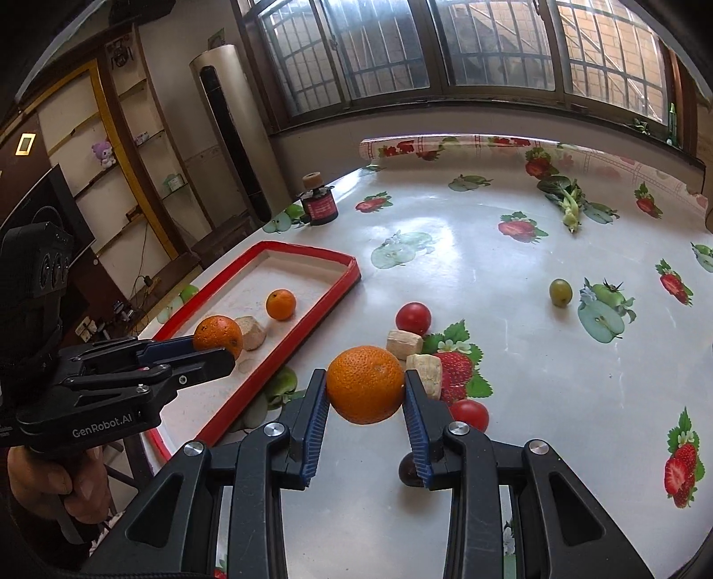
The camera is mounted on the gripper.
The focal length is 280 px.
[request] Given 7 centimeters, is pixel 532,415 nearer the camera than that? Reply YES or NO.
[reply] NO
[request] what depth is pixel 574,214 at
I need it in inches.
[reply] Close to 11.8 inches.
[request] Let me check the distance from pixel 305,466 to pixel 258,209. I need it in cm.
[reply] It's about 217.4 centimeters.
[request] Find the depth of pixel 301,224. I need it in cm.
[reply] It's roughly 49.8 centimeters from the lens.
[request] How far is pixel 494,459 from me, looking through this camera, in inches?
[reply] 2.4 inches.
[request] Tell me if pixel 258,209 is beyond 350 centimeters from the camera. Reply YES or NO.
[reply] NO
